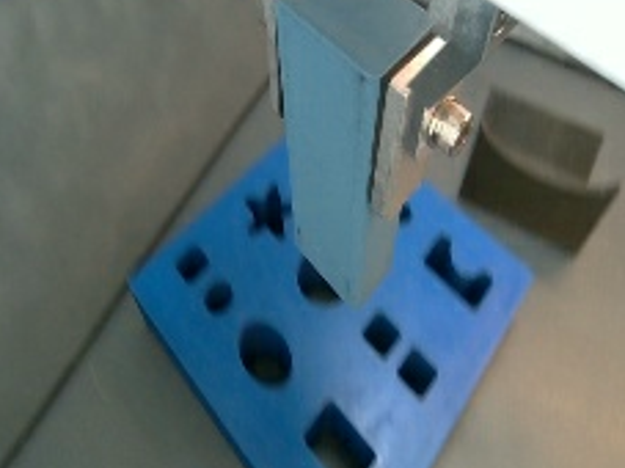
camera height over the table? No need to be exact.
34 cm.
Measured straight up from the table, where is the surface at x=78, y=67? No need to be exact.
10 cm.
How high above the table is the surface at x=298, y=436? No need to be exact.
5 cm.
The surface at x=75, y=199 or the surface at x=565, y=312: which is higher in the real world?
The surface at x=75, y=199.
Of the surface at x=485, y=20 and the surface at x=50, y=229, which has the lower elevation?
The surface at x=50, y=229.
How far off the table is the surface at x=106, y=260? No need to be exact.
2 cm.
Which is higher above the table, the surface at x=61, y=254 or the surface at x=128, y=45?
The surface at x=128, y=45.
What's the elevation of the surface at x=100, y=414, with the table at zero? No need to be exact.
0 cm.
